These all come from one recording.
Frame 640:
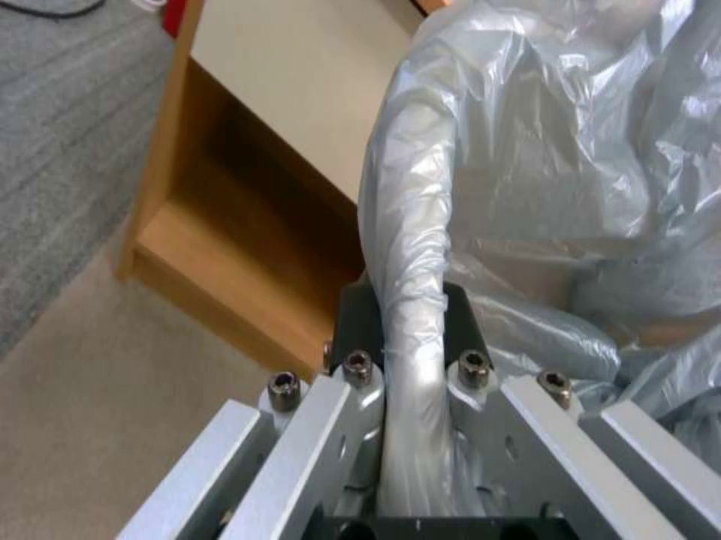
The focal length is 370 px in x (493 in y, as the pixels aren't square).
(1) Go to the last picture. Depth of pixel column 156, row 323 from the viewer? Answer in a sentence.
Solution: The camera is separated from pixel column 156, row 323 by 47.9 cm.
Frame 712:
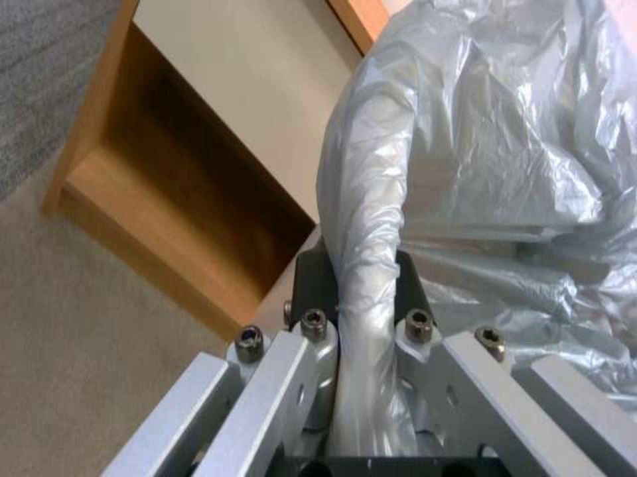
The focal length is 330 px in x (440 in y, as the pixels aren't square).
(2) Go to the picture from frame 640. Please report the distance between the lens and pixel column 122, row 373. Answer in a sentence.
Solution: The estimated depth of pixel column 122, row 373 from the camera is 42.9 cm.
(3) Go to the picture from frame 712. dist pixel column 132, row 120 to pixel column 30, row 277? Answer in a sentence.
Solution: The distance from pixel column 132, row 120 to pixel column 30, row 277 is 23.0 cm.
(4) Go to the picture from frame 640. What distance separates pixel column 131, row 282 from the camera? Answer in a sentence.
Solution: In camera coordinates, pixel column 131, row 282 has a depth of 48.3 cm.
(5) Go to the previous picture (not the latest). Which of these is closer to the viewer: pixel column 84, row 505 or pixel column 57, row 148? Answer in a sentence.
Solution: Measured from the camera, the closer of pixel column 84, row 505 and pixel column 57, row 148 is pixel column 84, row 505.
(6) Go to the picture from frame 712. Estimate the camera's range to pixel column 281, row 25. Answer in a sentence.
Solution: Along the camera's viewing axis, pixel column 281, row 25 is 30.1 cm out.
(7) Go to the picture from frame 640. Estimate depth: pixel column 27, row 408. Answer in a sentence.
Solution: The camera sees pixel column 27, row 408 at a depth of 36.2 cm.
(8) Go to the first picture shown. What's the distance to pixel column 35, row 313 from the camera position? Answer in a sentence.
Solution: In camera coordinates, pixel column 35, row 313 has a depth of 40.4 cm.
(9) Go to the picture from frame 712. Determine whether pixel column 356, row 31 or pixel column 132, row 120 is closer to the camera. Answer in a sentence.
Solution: The nearer to the camera, of pixel column 356, row 31 and pixel column 132, row 120, is pixel column 356, row 31.
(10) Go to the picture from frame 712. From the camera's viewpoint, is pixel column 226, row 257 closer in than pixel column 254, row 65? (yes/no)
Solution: no
